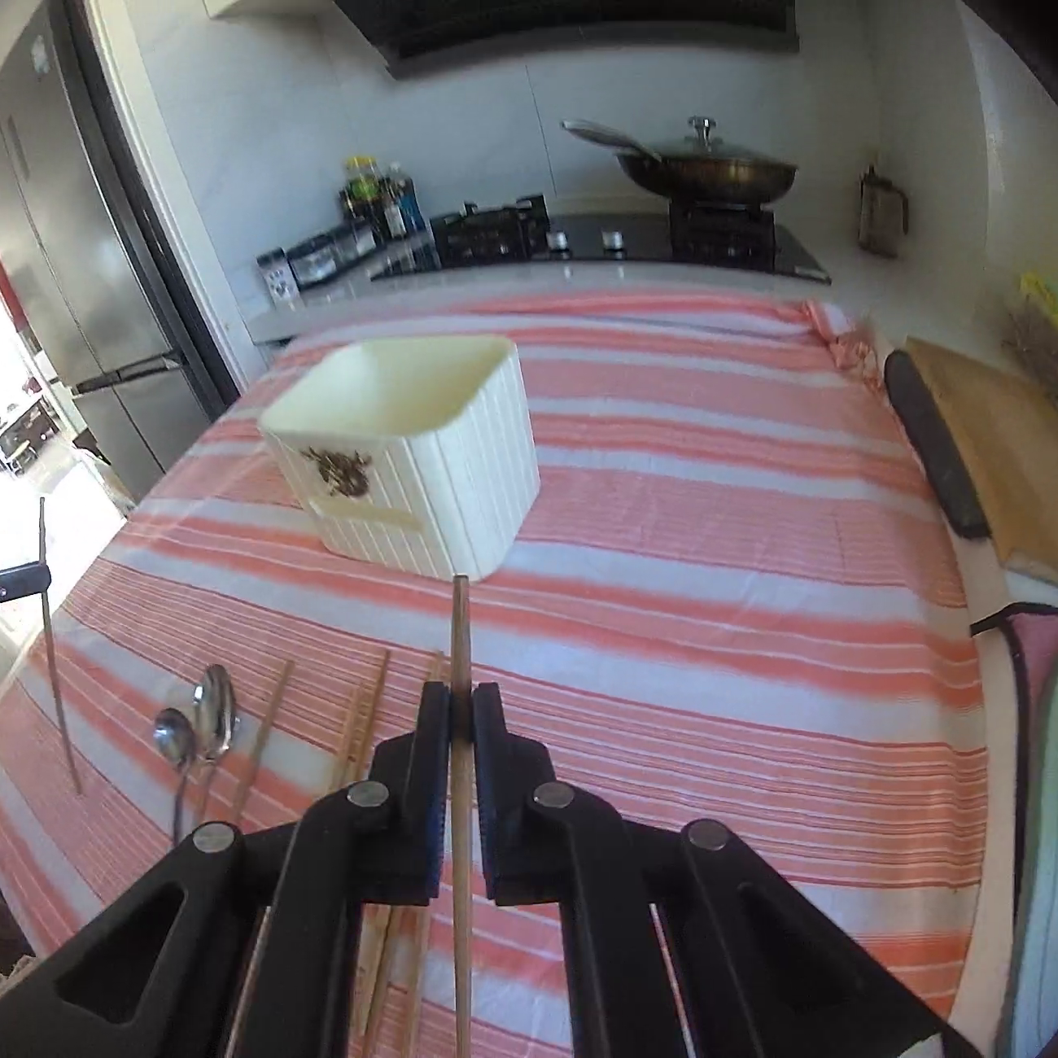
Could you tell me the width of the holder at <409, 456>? 17.2 centimetres
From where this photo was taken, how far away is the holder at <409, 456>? 25.8 centimetres
